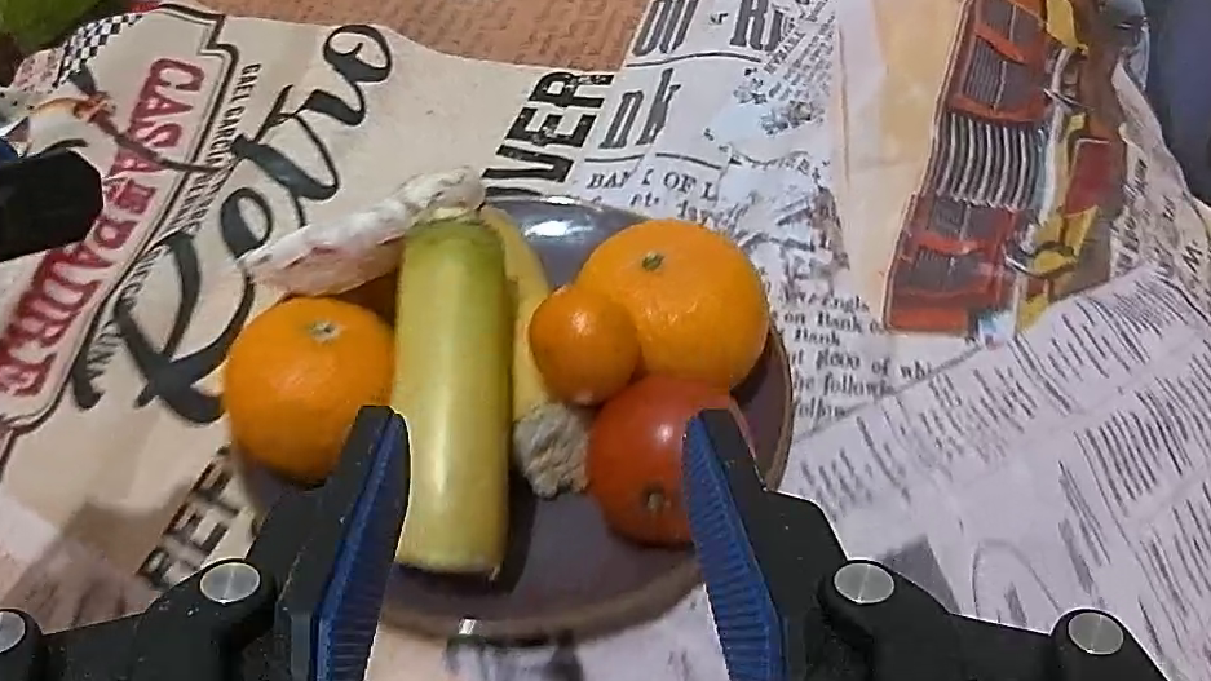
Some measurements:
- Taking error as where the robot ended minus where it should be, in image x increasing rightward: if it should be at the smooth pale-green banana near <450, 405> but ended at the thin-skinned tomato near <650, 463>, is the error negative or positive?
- Positive
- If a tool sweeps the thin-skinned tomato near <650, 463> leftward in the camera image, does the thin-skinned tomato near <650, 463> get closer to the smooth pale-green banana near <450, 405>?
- Yes
